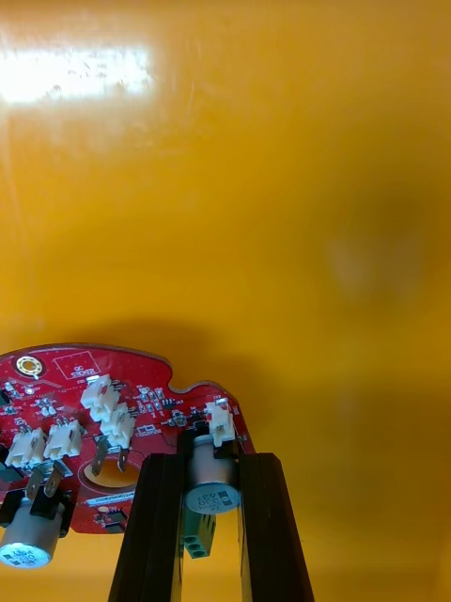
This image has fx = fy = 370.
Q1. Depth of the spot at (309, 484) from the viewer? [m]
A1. 0.143 metres from the camera.

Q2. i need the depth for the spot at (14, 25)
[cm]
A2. 8.7 centimetres, roughly.

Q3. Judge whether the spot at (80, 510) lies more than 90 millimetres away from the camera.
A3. yes

